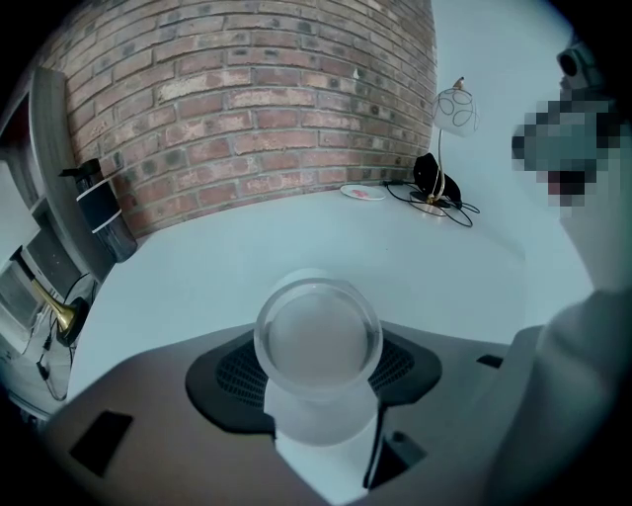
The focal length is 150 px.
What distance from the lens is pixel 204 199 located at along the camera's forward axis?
1.125ft

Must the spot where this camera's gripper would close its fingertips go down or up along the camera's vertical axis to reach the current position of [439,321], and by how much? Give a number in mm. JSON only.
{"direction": "down", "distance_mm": 39}

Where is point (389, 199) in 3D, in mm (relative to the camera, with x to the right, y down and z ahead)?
(249, -173, 458)

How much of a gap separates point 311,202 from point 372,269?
0.912ft

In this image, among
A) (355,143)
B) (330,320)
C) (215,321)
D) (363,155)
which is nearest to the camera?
(330,320)

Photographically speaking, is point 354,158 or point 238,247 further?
point 354,158

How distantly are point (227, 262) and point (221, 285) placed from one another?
49mm

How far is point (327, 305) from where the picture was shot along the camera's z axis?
7.9cm

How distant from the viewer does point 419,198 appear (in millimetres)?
413

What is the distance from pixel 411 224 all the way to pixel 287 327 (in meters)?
0.38

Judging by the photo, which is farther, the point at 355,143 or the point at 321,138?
the point at 355,143

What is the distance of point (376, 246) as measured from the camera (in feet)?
0.87

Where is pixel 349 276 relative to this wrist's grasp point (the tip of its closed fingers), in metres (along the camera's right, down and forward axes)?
(0.041, -0.016, 0.102)

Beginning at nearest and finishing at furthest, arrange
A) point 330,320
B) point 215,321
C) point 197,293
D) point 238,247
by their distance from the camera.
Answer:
point 330,320 < point 215,321 < point 197,293 < point 238,247

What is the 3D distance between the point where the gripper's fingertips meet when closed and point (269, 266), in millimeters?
144

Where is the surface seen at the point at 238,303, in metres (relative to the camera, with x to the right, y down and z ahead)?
(-0.099, 0.069, 0.173)

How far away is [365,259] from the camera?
239 mm

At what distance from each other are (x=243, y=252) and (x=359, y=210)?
0.30 metres

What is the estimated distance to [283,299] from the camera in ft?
0.25

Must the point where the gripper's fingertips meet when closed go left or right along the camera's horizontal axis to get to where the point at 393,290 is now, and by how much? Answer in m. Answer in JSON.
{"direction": "right", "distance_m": 0.101}

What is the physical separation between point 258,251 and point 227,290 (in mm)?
87

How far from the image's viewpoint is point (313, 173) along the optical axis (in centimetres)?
44.4

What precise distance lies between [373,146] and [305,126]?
0.904 feet

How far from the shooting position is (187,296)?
0.17 meters

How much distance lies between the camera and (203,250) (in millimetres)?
252

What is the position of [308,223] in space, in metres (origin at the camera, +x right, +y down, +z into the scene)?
(-0.015, -0.058, 0.324)

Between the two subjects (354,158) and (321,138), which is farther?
(354,158)
